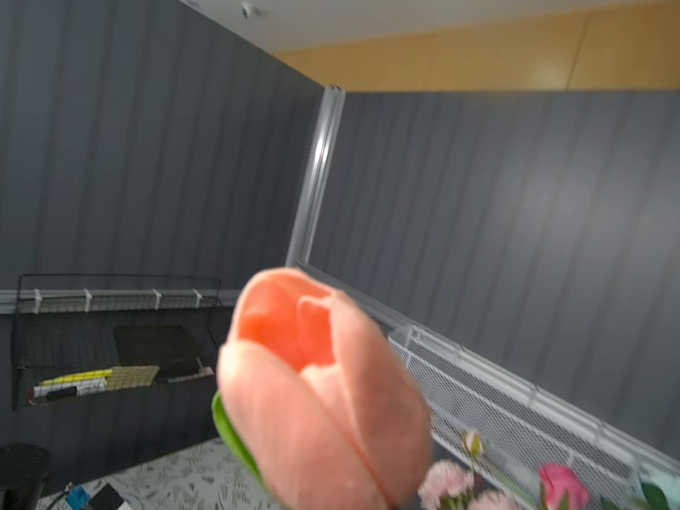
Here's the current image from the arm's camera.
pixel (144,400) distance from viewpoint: 32.9 in
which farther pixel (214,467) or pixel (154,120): pixel (214,467)
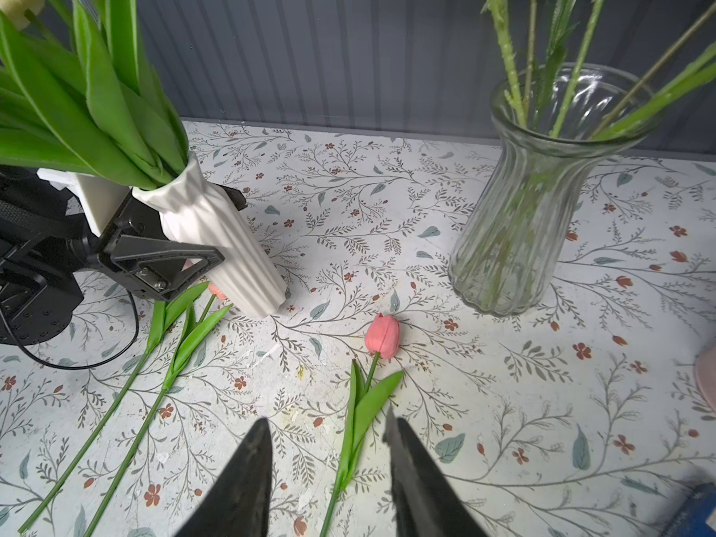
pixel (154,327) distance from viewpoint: 14.8 in
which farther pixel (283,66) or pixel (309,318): pixel (283,66)
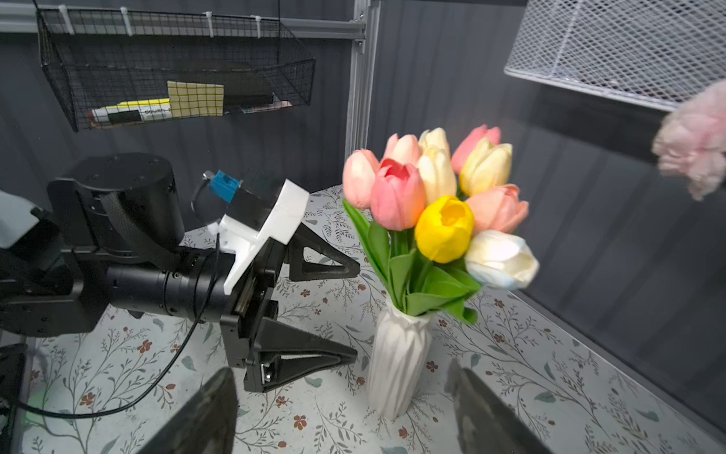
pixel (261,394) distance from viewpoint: 15.0 in
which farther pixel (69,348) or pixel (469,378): pixel (69,348)
